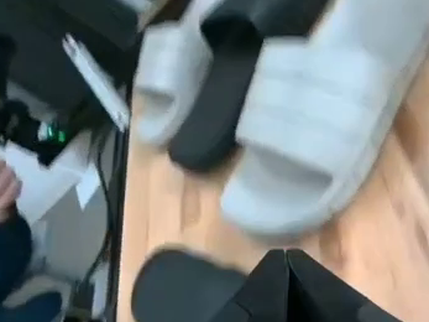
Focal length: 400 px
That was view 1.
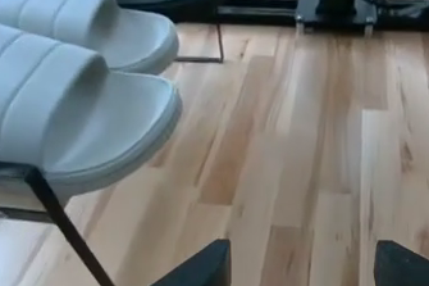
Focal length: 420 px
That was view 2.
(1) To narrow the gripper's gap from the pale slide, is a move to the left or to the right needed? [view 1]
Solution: right
